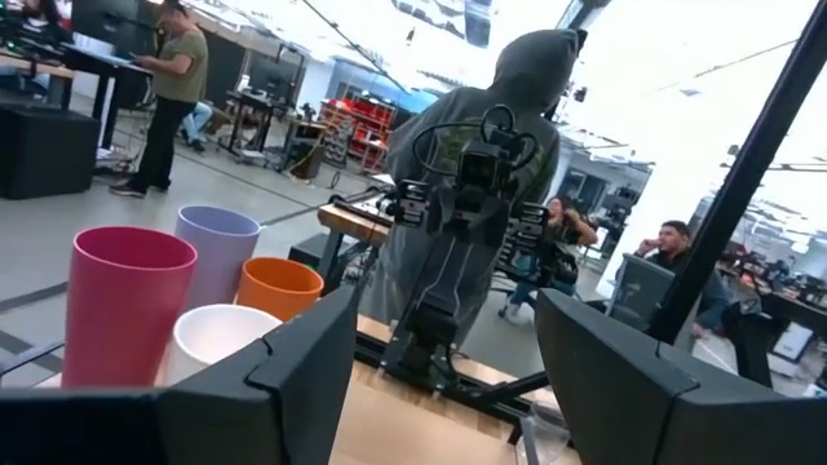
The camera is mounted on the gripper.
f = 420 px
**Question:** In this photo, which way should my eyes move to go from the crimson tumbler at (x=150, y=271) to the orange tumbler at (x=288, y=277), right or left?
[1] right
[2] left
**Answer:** 1

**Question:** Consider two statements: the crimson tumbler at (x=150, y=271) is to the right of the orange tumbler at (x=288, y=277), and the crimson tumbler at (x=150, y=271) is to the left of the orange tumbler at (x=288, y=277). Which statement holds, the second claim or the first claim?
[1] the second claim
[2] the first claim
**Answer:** 1

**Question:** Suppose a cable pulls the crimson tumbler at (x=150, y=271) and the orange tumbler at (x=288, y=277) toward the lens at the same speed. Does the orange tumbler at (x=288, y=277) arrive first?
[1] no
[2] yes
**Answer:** 1

